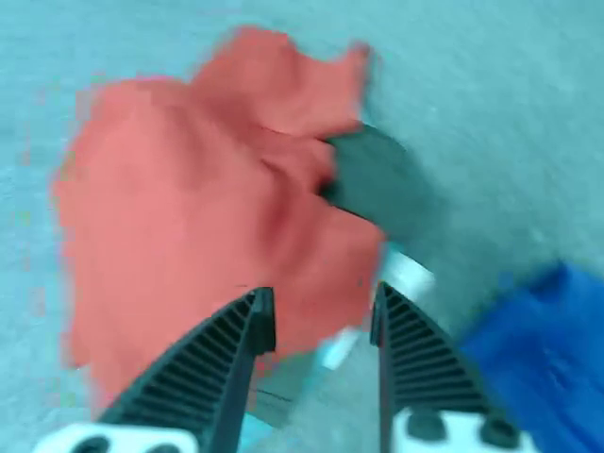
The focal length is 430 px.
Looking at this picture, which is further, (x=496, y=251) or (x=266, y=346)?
(x=496, y=251)

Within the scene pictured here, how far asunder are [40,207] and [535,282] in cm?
35.4

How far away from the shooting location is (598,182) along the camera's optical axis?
31.1cm

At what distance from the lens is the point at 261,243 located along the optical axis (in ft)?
0.58

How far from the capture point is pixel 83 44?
0.33 meters

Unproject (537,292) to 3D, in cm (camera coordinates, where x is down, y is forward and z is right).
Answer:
(4.2, 28.1, 15.5)

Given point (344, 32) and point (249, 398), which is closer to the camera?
point (249, 398)

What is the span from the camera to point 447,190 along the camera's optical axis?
12.22 inches

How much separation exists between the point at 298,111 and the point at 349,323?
0.453 feet

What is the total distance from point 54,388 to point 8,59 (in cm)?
24.8

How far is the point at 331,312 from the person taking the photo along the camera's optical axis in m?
0.22

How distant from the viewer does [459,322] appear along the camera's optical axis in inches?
11.67

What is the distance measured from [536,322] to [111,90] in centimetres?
28.1

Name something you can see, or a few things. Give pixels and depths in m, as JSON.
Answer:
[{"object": "red shirt", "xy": [189, 207], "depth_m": 0.185}, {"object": "blue shirt", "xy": [538, 349], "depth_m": 0.260}]

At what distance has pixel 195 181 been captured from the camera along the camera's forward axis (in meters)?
0.19

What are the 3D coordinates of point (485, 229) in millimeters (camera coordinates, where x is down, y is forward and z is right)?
(2, 306, 132)

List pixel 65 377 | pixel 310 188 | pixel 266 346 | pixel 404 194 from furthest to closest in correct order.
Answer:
pixel 65 377 > pixel 404 194 > pixel 310 188 > pixel 266 346

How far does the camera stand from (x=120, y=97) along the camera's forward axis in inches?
8.98
